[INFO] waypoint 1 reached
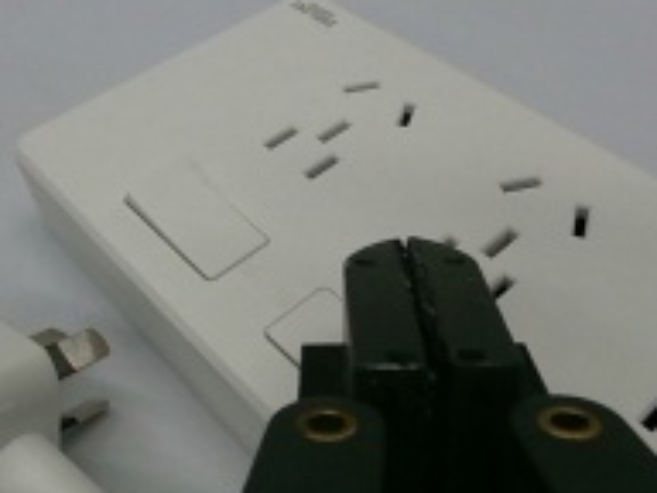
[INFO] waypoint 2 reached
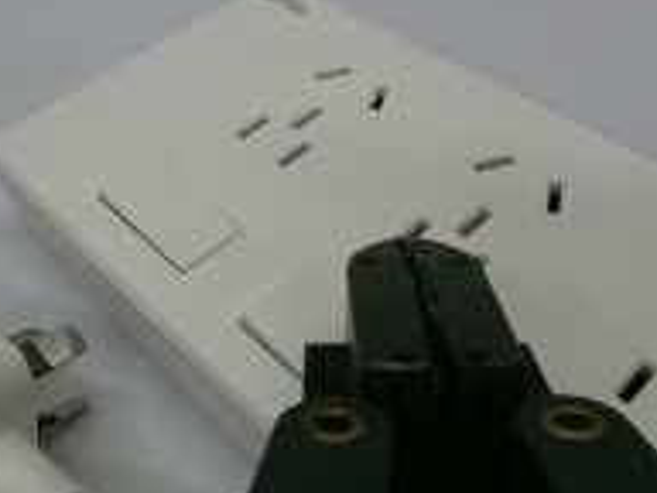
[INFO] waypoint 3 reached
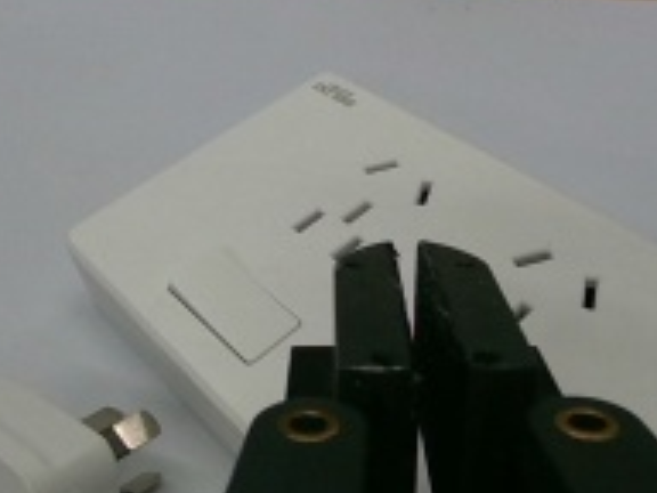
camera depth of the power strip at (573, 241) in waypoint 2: 12.6cm
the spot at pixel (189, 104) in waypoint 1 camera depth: 16.4cm
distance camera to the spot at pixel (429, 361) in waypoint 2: 7.6cm
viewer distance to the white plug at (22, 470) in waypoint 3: 11.7cm
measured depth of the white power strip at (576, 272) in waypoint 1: 12.6cm
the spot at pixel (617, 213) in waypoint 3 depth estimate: 18.9cm
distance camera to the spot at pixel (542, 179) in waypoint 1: 14.1cm
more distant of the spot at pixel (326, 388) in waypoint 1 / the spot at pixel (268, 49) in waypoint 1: the spot at pixel (268, 49) in waypoint 1
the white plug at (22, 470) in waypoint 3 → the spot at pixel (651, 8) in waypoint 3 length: 23.7cm
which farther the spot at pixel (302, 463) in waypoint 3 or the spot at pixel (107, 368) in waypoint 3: the spot at pixel (107, 368) in waypoint 3
